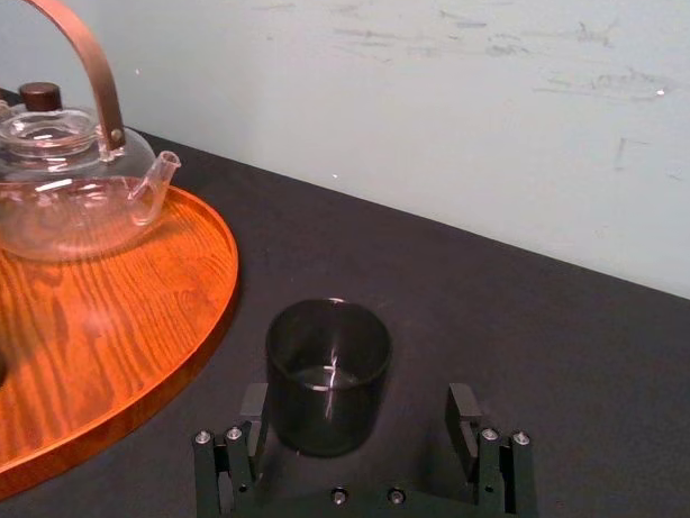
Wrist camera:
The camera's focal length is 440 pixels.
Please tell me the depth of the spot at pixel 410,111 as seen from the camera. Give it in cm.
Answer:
about 42.0 cm
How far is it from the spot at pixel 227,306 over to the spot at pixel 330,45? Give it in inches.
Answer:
about 10.9 in
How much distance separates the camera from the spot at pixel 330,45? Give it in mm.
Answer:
about 426 mm
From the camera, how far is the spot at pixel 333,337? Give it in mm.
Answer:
about 264 mm
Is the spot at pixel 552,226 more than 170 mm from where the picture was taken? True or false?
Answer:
true
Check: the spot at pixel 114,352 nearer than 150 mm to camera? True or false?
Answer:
false
